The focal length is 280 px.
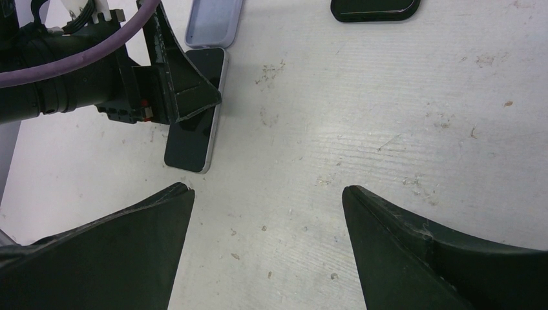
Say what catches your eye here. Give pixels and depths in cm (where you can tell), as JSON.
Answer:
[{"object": "black slab", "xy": [374, 8]}, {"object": "phone", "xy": [193, 139], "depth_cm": 32.6}]

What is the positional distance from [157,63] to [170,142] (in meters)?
0.130

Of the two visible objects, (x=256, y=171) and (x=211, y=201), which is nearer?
(x=256, y=171)

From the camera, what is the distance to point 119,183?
39.7 cm

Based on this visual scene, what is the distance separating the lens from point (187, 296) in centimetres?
31.1

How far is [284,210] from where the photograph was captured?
0.878ft

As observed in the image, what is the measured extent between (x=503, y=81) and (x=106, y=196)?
47.1 centimetres

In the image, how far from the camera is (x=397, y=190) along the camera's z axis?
22.3 centimetres

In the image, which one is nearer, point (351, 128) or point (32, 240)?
point (351, 128)

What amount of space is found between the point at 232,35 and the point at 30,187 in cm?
50.9

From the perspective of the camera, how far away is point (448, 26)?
0.722 ft

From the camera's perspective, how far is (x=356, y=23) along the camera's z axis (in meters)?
0.257

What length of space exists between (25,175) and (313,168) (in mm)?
598

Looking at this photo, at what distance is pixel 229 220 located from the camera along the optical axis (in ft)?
0.973

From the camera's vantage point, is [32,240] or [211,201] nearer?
[211,201]

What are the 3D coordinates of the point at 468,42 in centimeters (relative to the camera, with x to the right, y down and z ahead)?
(15.0, -8.6, 21.2)

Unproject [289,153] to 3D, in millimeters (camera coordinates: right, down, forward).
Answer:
(17, -1, 273)

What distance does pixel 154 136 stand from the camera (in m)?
0.373
